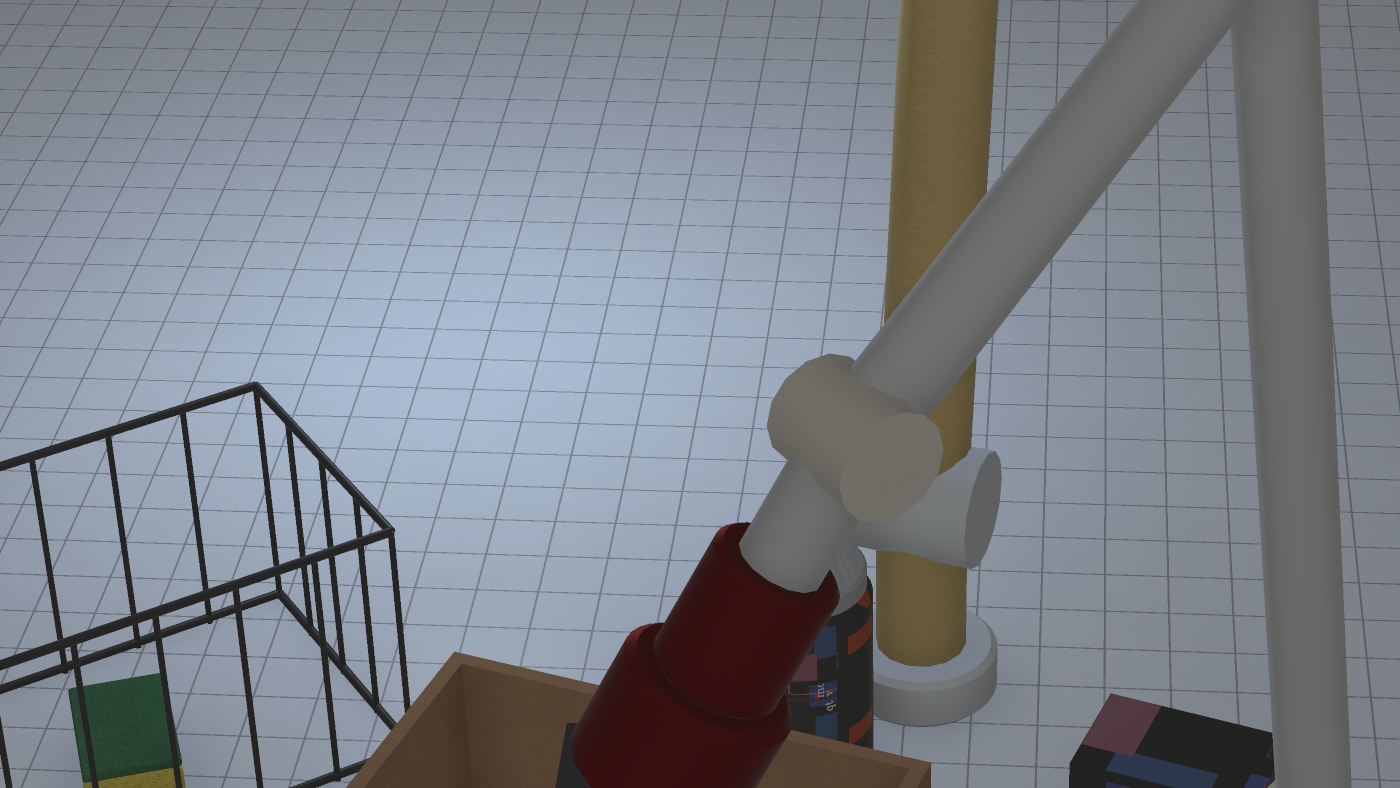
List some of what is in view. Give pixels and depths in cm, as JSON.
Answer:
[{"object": "sponge", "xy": [126, 734], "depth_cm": 212.9}]

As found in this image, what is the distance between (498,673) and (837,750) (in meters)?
0.21

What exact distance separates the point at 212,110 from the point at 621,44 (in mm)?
359

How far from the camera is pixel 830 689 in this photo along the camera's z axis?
2.06 meters

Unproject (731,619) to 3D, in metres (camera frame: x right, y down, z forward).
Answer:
(0.014, 0.097, 1.492)

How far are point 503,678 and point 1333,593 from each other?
52.2 cm

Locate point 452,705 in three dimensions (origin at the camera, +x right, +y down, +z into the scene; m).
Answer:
(-0.146, 0.184, 2.043)

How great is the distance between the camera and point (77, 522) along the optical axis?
2399 millimetres

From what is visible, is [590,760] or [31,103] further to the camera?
[31,103]

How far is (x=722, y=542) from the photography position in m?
1.50

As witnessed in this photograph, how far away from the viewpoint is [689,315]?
102.80 inches

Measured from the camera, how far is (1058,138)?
1498 millimetres

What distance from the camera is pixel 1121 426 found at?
2.46 metres

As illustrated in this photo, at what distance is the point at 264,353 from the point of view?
2583 millimetres

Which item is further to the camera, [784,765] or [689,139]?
[689,139]

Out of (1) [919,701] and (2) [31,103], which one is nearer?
(1) [919,701]

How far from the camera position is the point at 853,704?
2081 millimetres

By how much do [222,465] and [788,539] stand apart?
104.2cm
